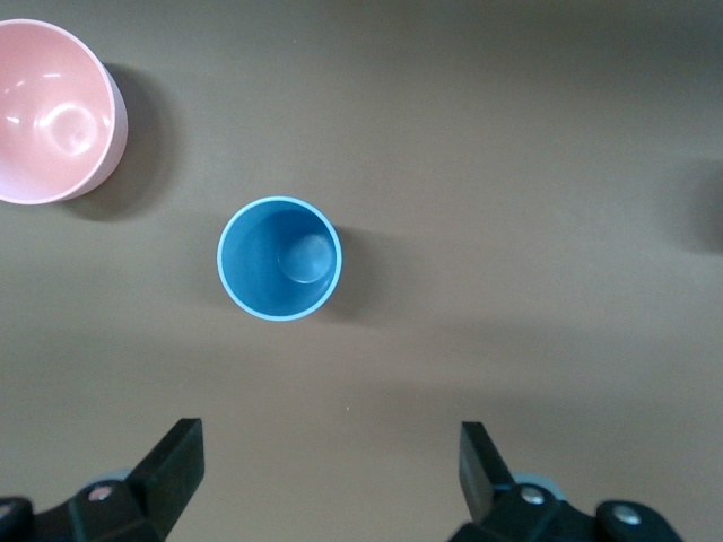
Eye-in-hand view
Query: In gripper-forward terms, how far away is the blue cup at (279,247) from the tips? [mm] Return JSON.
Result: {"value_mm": 225}
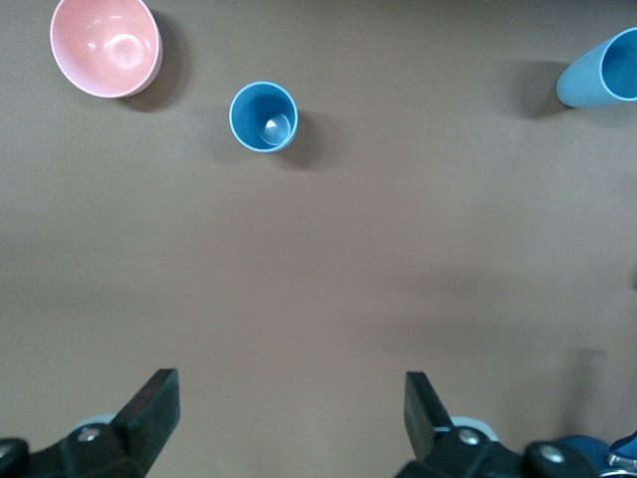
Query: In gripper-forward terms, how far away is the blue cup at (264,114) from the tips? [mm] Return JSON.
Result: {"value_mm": 400}
